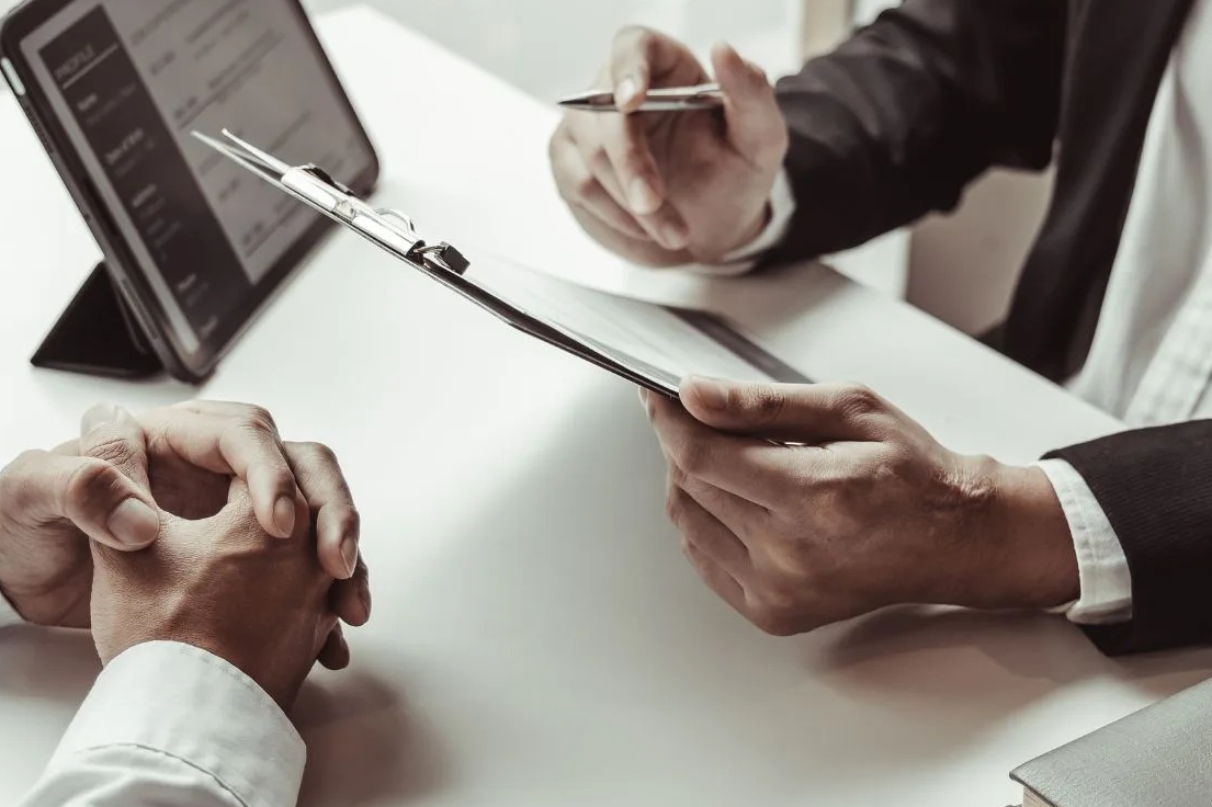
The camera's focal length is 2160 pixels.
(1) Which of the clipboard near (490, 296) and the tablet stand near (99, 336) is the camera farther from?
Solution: tablet stand
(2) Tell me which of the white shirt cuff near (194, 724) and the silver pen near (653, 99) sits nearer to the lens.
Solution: white shirt cuff
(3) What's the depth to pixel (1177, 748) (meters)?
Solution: 0.866
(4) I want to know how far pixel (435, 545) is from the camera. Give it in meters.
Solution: 1.009
